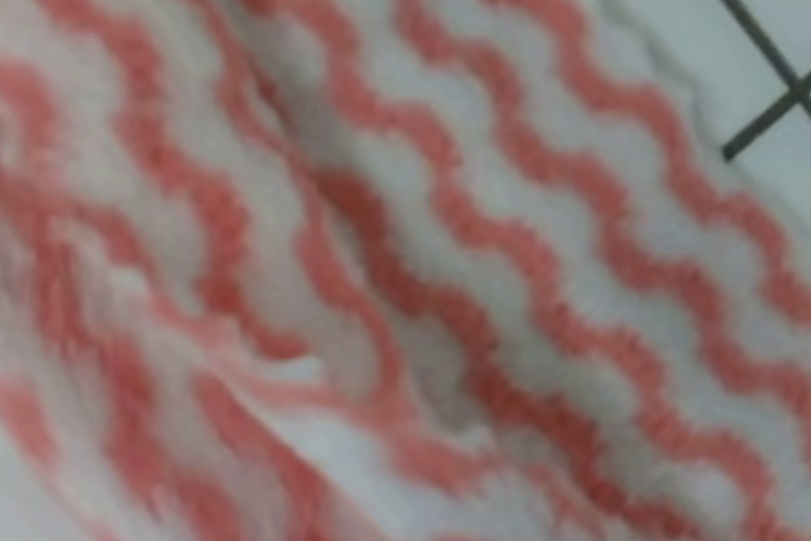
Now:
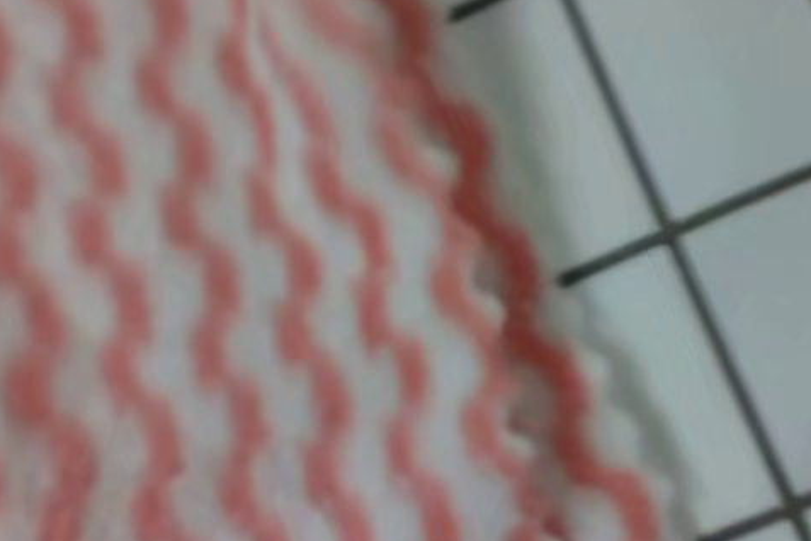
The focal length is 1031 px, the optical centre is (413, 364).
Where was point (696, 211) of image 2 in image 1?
out of view
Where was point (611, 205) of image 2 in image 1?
out of view
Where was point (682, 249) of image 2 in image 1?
out of view
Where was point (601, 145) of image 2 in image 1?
out of view
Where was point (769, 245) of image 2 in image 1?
out of view
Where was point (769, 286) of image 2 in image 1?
out of view
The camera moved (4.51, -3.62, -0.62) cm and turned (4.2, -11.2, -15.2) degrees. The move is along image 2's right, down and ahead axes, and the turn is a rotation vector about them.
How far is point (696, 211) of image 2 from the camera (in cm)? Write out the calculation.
Same point in image 1: out of view, so can't triangulate
Depth ≈ 15.8 cm
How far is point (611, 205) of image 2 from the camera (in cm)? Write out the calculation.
Same point in image 1: out of view, so can't triangulate
Depth ≈ 15.8 cm
